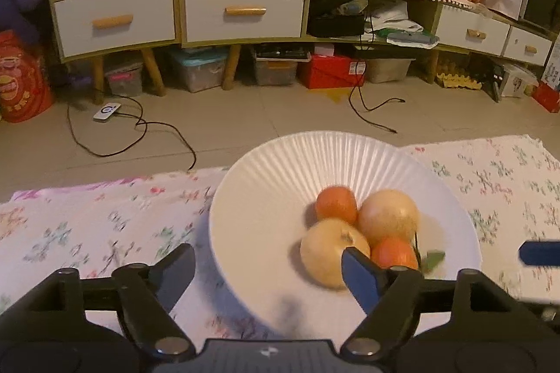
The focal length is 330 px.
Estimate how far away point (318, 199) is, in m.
0.25
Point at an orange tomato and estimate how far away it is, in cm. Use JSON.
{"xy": [335, 202], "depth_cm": 24.5}
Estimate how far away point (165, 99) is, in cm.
101.5
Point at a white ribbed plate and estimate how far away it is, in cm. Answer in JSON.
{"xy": [264, 198], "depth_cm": 25.9}
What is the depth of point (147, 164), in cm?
78.7
